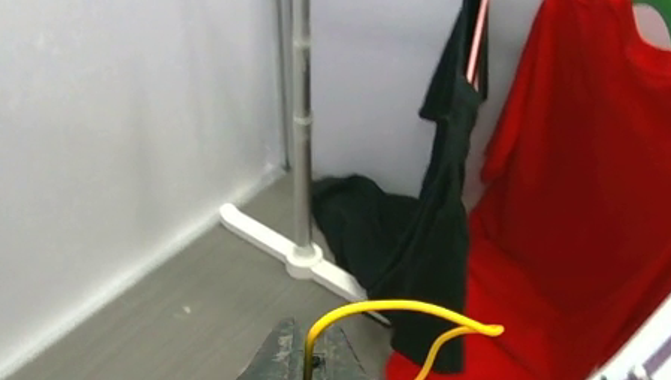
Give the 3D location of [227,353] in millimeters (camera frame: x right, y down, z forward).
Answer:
(-145, 220, 846)

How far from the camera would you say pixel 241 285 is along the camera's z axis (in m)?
0.956

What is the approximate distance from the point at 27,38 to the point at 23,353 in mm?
410

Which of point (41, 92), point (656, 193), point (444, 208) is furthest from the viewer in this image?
point (41, 92)

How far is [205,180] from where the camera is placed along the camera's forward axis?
1061 millimetres

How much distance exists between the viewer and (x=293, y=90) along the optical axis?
0.811 meters

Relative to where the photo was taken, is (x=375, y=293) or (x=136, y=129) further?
(x=136, y=129)

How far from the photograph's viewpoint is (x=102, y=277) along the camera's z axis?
0.931m

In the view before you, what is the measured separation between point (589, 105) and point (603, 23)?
0.283ft

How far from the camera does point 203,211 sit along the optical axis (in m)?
1.082

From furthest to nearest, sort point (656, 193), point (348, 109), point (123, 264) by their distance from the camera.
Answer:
point (348, 109) → point (123, 264) → point (656, 193)

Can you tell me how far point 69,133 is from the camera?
82.1cm

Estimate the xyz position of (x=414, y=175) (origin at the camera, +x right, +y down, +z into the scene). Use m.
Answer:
(0.131, -0.022, 1.096)

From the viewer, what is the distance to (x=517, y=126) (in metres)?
0.884

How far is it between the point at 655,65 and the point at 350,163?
619mm

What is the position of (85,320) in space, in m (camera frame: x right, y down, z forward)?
(-0.357, 0.187, 0.896)

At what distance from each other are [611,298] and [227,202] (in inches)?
25.49

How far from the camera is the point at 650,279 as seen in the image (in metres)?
0.607

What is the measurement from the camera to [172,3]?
2.962 ft

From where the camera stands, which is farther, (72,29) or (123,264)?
(123,264)

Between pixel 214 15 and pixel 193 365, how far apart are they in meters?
0.507

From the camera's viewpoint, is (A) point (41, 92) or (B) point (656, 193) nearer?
(B) point (656, 193)

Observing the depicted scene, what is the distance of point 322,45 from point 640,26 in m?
0.529
